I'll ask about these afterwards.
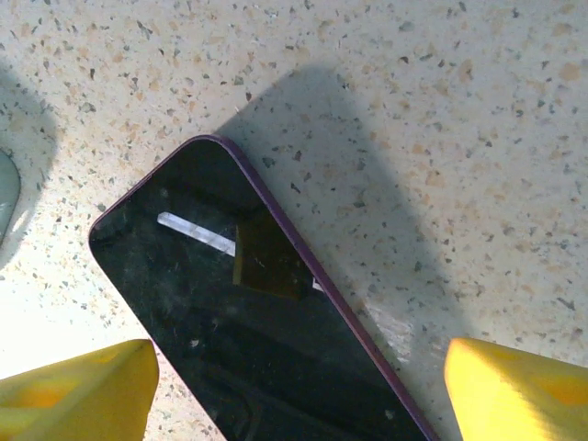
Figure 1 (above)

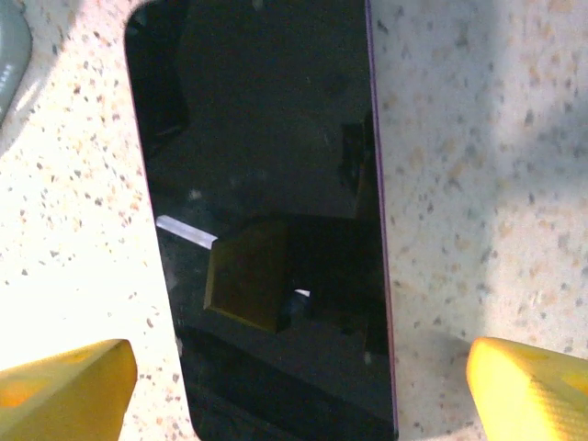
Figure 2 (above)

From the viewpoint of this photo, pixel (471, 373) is 3.7 inches away.
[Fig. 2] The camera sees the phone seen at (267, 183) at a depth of 4.1 inches.
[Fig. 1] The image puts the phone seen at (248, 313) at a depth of 4.8 inches.
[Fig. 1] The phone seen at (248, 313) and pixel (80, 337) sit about 3.5 inches from each other.
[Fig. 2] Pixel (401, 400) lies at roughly 4.5 inches from the camera.
